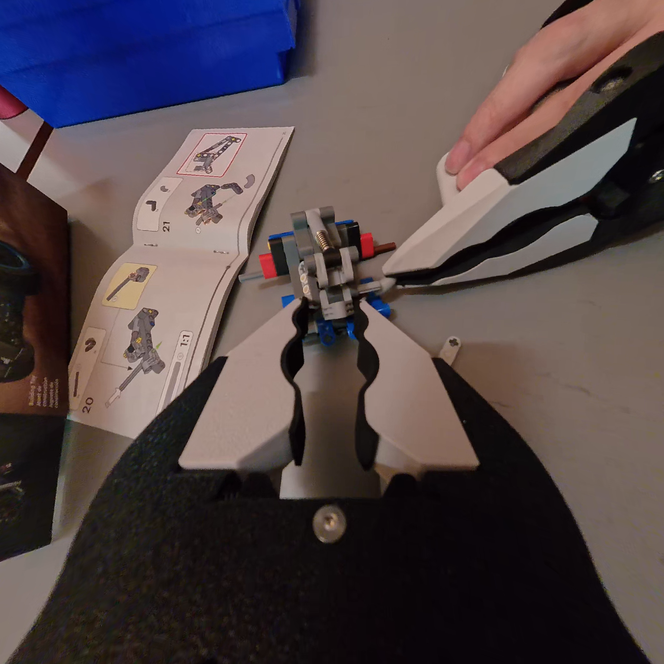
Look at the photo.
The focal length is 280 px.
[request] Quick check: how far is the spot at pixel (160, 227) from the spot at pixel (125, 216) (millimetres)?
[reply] 54
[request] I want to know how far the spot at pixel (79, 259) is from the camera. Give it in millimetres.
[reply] 231
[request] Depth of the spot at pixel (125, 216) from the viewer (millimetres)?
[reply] 240
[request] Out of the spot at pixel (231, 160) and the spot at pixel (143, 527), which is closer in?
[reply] spot at pixel (143, 527)
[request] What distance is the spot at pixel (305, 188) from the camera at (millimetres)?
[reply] 219
